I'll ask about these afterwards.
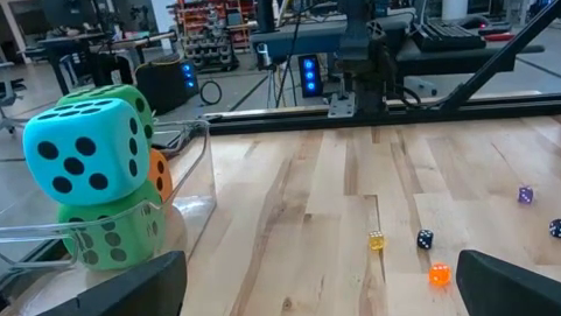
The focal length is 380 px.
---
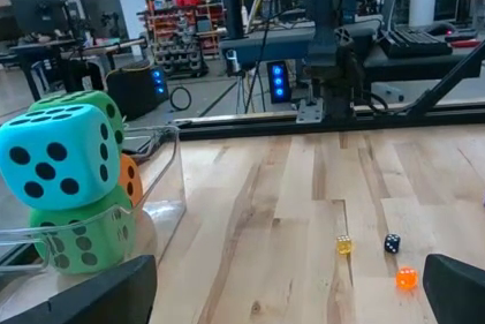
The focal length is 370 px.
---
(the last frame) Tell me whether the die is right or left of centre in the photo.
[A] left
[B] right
A

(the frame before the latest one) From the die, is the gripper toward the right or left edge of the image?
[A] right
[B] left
A

